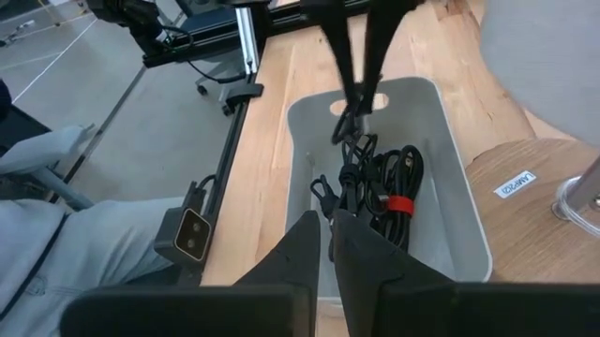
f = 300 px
* **the surface at (433, 212) z-depth (mm):** 272
* **the surface at (220, 284) z-depth (mm):** 301
* **the surface at (120, 20) z-depth (mm):** 581
* **the surface at (562, 39) z-depth (mm):** 87
